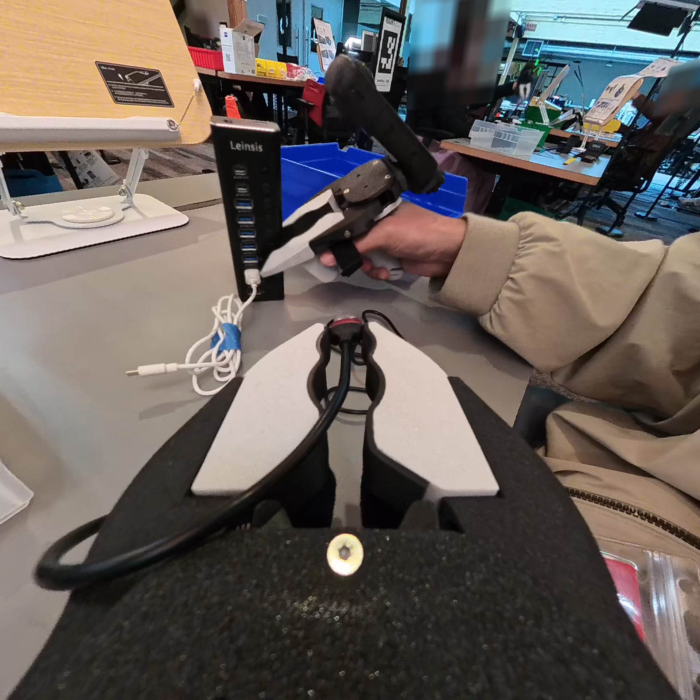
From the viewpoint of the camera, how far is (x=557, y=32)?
445.7 cm

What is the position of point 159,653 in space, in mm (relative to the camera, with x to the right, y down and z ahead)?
(-25, 41, 39)

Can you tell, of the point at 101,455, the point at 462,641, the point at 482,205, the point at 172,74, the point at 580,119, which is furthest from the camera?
the point at 580,119

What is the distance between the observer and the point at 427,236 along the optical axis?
0.285 meters

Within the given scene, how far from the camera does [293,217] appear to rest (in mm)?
313

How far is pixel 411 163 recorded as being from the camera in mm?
258

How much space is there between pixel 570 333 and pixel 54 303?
51.0cm

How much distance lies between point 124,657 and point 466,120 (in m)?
2.321

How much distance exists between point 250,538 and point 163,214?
569 mm

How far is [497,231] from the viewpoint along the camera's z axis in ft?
0.929

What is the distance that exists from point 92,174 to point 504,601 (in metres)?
2.598

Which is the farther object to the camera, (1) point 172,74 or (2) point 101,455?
(1) point 172,74

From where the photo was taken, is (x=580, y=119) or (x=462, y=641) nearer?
(x=462, y=641)

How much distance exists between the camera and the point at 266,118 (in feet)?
14.961

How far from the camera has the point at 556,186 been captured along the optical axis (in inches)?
62.56

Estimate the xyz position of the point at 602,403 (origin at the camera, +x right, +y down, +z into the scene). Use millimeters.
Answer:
(277, 59, 322)

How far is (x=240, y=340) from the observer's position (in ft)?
0.952

